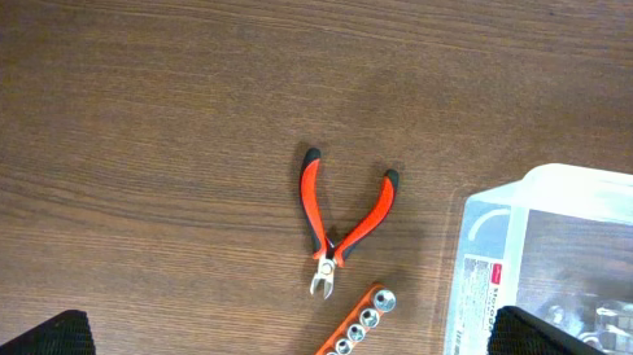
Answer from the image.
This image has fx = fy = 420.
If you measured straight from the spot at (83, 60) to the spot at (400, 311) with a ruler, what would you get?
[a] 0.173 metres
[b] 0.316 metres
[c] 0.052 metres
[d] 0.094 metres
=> b
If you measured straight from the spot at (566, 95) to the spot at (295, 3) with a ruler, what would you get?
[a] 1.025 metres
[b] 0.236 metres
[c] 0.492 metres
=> b
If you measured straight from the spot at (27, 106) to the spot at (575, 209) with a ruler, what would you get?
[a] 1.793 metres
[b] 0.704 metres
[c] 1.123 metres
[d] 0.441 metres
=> d
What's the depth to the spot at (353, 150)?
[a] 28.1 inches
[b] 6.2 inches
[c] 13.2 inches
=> c
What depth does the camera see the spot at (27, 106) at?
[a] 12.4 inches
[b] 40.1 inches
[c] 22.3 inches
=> a
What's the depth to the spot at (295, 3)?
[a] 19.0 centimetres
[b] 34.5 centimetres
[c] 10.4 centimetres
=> b
